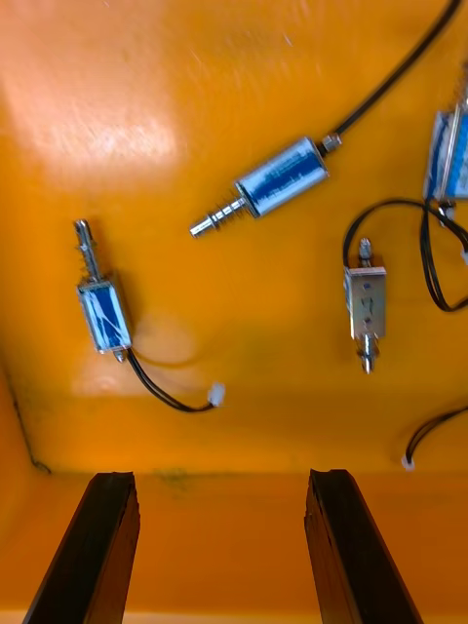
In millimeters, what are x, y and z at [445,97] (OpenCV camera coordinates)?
(78, -73, 134)

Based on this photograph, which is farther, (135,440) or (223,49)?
(135,440)

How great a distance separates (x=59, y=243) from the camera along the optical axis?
15.9 centimetres

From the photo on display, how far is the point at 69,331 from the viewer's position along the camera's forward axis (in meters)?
0.18

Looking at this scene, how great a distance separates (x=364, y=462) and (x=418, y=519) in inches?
1.33

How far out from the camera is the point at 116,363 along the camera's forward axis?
182mm

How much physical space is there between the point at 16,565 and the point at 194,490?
0.09m

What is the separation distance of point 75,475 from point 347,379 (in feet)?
0.51

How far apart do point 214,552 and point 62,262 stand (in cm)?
14.6

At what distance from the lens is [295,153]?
13.0 centimetres

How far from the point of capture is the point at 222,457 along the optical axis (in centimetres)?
20.3

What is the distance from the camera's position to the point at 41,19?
0.423ft

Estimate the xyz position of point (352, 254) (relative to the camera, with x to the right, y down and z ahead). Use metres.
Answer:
(0.052, -0.019, 0.156)

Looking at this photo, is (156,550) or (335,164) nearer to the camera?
(335,164)

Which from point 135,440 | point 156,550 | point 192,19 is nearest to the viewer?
point 192,19

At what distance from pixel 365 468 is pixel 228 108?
0.19 meters

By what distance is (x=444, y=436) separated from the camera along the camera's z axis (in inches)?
7.61

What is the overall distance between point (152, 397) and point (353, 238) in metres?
0.12

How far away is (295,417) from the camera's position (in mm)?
192

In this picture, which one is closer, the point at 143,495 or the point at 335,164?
the point at 335,164

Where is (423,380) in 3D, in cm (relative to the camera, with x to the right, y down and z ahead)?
(9.4, 3.7, 18.0)

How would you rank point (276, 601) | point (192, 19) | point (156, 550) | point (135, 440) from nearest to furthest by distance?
point (192, 19)
point (276, 601)
point (156, 550)
point (135, 440)

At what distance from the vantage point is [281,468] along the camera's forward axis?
20.5 cm
